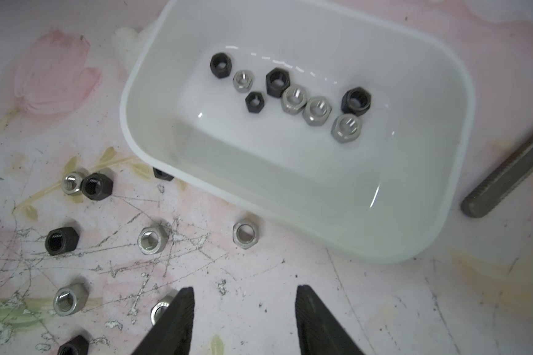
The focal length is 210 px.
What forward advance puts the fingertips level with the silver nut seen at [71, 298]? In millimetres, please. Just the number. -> 69
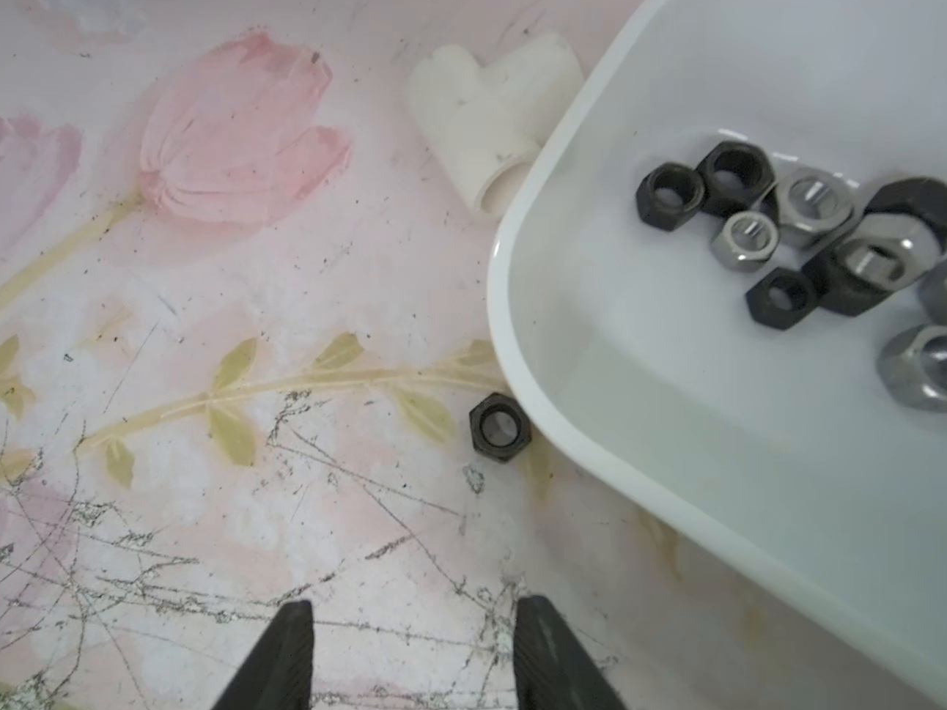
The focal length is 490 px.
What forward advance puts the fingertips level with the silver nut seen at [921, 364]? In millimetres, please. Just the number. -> 84
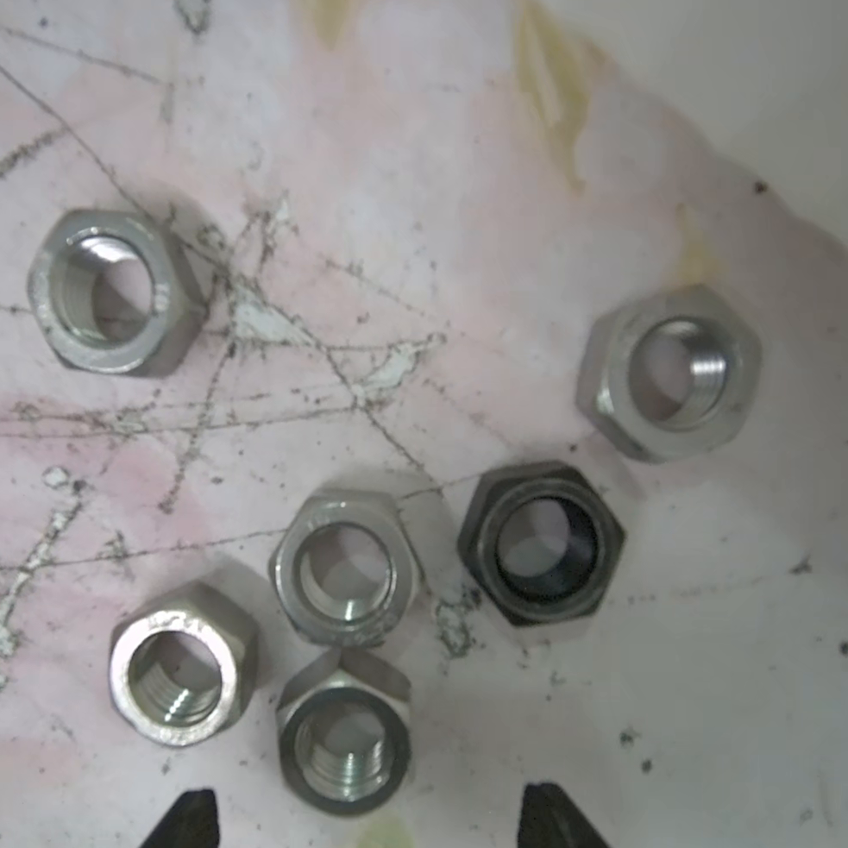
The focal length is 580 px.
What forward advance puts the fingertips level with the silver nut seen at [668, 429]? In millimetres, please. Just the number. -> 25
